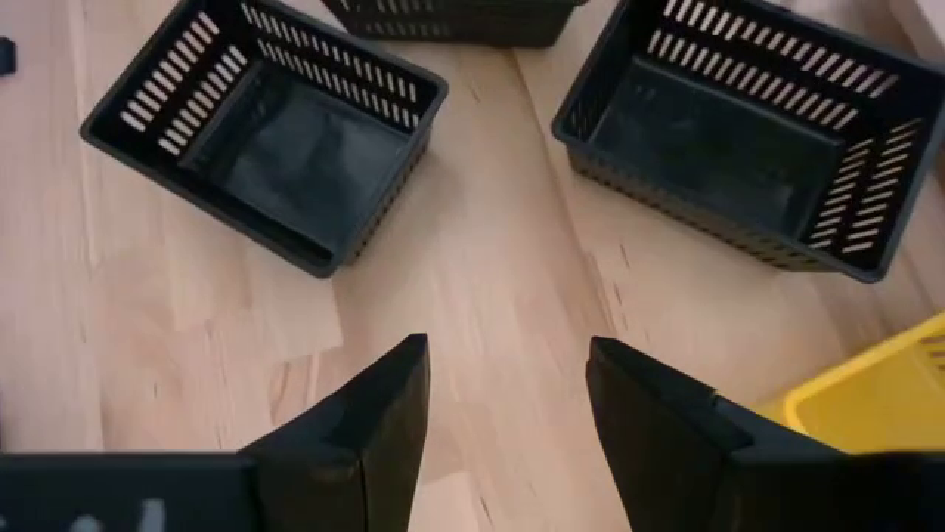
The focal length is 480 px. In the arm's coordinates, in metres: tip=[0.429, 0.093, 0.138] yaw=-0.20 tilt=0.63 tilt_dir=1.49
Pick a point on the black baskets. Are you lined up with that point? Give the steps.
Black baskets: at (266, 127)
Going straight down, the gripper lands at: (512, 377)
Error right in the picture ≈ -0.146 m
Error up in the picture ≈ 0.147 m
Picture right, in the arm's axes = (cos(yaw), sin(yaw)) = (cos(-0.20), sin(-0.20)) = (0.980, -0.199)
Picture up, in the arm's axes = (-sin(yaw), cos(yaw)) = (0.199, 0.980)
Move = error right * picture right + error up * picture up = -0.146 * (0.980, -0.199) + 0.147 * (0.199, 0.980) = (-0.114, 0.173) m
Goal = tip + move = (0.429, 0.093) + (-0.114, 0.173) = (0.315, 0.266) m
Distance to move = sqrt((-0.114)^2 + 0.173^2) = 0.207 m
Lined up (within 0.02 m)? 0.207 >= 0.02, so no
